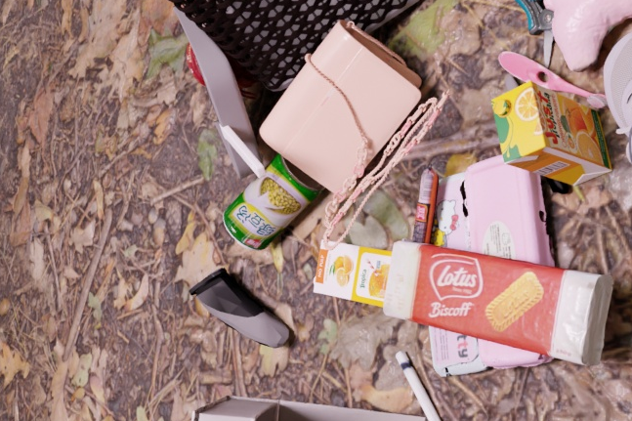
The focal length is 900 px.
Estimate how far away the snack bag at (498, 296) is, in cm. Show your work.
Endpoints: (386, 281), (607, 320)
Physical span ≈ 20.1 cm
Span in pixels = √((607 - 386)² + (320 - 281)²) = 224 px
Distance from the camera = focal length · physical span / span in pixels = 900 · 20.1 / 224 = 80.8 cm
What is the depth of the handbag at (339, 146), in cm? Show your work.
Endpoints: (447, 92), (323, 245)
Physical span ≈ 19.7 cm
Span in pixels = √((447 - 323)² + (245 - 92)²) = 197 px
Distance from the camera = focal length · physical span / span in pixels = 900 · 19.7 / 197 = 90.0 cm
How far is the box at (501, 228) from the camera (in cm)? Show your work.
Endpoints: (495, 156), (487, 370)
Physical span ≈ 20.5 cm
Span in pixels = √((495 - 487)² + (370 - 156)²) = 214 px
Distance from the camera = focal length · physical span / span in pixels = 900 · 20.5 / 214 = 86.2 cm
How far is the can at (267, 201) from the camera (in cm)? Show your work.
Endpoints: (301, 171), (236, 240)
Physical span ≈ 11.1 cm
Span in pixels = √((301 - 236)² + (240 - 171)²) = 95 px
Distance from the camera = focal length · physical span / span in pixels = 900 · 11.1 / 95 = 105.2 cm
